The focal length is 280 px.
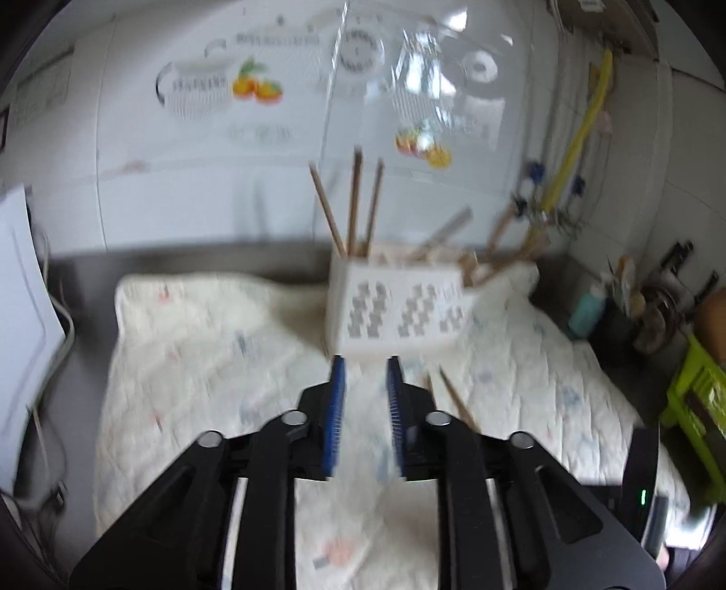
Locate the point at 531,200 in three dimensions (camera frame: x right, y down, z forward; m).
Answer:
(0.309, -0.173, 0.436)

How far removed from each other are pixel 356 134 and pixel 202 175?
207 millimetres

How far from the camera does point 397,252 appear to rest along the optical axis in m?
0.346

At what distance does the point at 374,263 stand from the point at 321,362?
0.147m

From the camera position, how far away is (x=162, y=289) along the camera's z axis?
1.007ft

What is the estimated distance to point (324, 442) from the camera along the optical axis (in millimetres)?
72

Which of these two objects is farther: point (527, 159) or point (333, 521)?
point (527, 159)

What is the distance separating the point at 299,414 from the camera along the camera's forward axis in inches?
3.09

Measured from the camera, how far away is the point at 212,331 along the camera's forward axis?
342 mm

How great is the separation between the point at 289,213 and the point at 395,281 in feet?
0.582

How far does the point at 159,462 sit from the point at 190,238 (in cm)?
28.4

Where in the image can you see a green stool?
[699,400]

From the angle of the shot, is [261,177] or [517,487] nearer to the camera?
[517,487]

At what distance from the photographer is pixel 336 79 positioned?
274 millimetres

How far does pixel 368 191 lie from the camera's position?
1.236 feet

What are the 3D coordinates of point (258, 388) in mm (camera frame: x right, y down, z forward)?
(-120, 106, 287)

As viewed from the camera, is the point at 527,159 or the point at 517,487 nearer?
the point at 517,487

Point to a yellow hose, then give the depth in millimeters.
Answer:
[581,138], 347 millimeters

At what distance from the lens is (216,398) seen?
0.260m

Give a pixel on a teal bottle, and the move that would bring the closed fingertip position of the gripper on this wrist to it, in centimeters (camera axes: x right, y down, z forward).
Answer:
[588, 309], offset (49.6, 0.0, 34.7)
